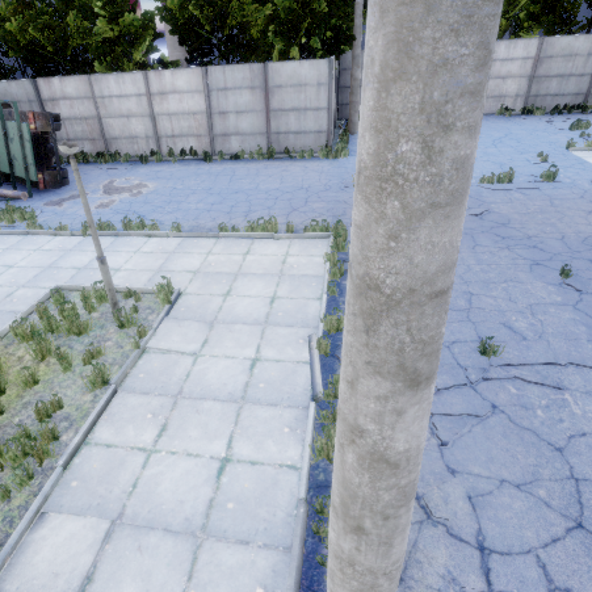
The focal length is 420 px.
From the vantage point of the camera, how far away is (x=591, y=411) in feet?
19.7

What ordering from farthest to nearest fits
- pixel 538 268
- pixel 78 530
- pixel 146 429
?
pixel 538 268 > pixel 146 429 > pixel 78 530

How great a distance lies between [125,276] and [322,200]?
274 inches

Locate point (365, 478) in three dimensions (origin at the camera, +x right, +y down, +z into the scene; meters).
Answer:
(0.36, 0.98, 2.28)

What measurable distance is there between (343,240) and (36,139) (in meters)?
12.3

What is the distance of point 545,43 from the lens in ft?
78.3

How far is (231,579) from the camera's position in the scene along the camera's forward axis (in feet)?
13.4

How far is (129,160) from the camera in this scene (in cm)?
1972

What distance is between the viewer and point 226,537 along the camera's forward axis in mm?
4431

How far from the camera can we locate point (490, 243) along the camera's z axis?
420 inches

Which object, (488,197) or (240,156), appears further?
(240,156)

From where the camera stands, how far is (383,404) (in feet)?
6.51

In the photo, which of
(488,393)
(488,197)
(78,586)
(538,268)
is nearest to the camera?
(78,586)

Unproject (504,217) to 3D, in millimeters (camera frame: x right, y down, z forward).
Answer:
(5627, -2143, 12084)

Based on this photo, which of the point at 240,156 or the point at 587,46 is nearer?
the point at 240,156

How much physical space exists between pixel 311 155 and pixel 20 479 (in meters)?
16.8

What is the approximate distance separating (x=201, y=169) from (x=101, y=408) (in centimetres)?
1395

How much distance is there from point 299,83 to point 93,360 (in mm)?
15597

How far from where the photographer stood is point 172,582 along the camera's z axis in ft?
13.2

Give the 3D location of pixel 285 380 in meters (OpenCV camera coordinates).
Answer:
(-0.19, 1.31, 6.55)

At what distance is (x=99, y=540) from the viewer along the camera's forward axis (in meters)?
4.30

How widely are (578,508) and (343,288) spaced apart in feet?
17.2

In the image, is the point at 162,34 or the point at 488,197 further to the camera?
the point at 162,34
